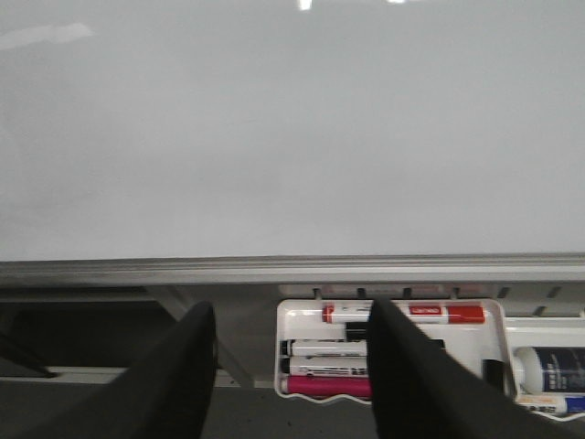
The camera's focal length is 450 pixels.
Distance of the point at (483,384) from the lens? Depth: 7.5 cm.
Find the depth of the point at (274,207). About 27.4 cm.
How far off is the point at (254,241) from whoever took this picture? Depth: 28.8 cm.
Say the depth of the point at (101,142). The camera is 26.6 cm from the point at (101,142).
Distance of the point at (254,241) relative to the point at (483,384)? Best guess: 22.1 cm.
